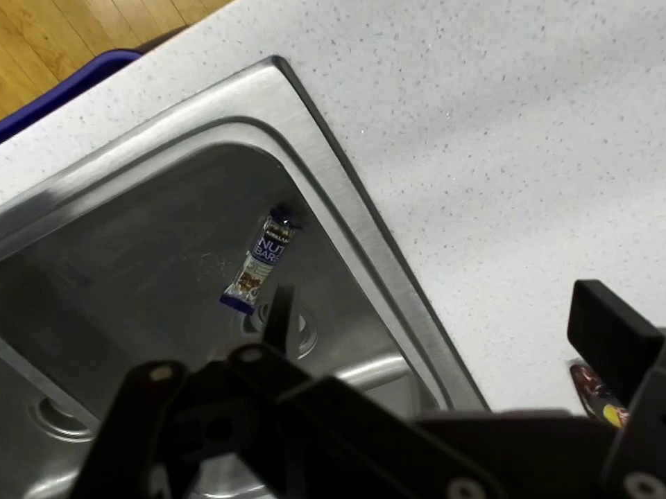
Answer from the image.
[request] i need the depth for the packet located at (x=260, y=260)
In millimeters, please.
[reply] 597 mm
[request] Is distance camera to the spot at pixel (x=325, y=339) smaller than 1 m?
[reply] Yep
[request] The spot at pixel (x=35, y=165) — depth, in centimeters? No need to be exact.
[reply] 41 cm
